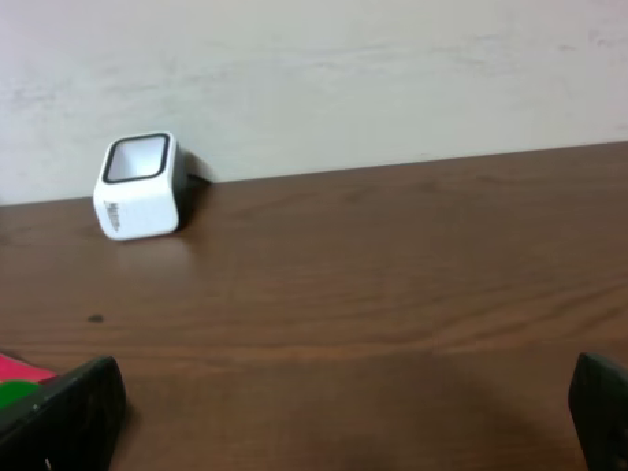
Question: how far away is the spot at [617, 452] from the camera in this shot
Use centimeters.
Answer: I'd estimate 8.0 centimeters.

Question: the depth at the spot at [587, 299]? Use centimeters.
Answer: It's roughly 33.4 centimeters from the lens.

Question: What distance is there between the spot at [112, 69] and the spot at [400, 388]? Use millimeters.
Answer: roughly 500 millimeters

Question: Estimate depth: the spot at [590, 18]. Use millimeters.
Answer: 485 millimeters or so.

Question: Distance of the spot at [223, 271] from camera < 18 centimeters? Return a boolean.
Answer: false

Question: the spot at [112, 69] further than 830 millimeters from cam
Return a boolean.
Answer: false

